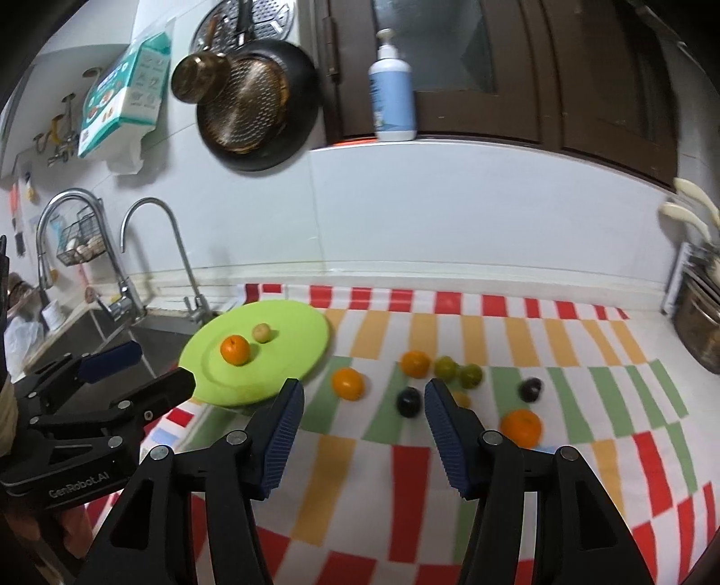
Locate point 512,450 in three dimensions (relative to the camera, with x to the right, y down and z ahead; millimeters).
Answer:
(43, 41, 65)

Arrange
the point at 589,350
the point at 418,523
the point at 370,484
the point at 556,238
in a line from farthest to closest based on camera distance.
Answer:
the point at 556,238 > the point at 589,350 > the point at 370,484 > the point at 418,523

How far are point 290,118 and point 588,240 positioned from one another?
0.498m

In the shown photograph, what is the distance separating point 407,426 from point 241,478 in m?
0.218

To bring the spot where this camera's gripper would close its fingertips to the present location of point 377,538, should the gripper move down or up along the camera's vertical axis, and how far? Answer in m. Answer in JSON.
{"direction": "down", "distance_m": 0.140}

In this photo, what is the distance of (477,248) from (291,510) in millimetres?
415

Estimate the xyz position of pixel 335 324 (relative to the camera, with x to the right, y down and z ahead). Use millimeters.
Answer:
(-43, 22, 412)

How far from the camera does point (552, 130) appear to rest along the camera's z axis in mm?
312

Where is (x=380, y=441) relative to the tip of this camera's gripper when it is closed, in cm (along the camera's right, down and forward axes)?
(1.4, 8.8, 11.2)

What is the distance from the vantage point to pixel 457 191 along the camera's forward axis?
1.175ft

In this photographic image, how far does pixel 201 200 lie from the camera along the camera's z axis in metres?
0.434

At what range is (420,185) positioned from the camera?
14.37 inches

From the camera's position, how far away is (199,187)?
42.1 centimetres

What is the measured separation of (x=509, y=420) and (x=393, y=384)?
0.134 m

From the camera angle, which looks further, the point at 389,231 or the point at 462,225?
the point at 389,231

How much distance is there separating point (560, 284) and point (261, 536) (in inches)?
20.43

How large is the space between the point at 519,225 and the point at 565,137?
0.673 ft

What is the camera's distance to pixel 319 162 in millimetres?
371

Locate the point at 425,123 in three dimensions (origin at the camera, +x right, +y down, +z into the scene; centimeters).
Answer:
(9.8, -29.8, 36.6)

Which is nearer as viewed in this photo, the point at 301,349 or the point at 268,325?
the point at 301,349

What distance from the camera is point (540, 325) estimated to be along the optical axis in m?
0.361

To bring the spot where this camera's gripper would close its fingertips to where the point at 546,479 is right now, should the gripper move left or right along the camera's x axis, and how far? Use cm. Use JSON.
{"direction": "right", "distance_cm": 5.3}

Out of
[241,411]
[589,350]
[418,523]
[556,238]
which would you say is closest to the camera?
[418,523]

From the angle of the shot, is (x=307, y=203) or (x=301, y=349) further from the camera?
(x=307, y=203)

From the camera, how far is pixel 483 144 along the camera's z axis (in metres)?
0.319

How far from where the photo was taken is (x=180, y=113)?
1.098ft

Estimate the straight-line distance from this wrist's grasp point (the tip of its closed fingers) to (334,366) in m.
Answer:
0.211
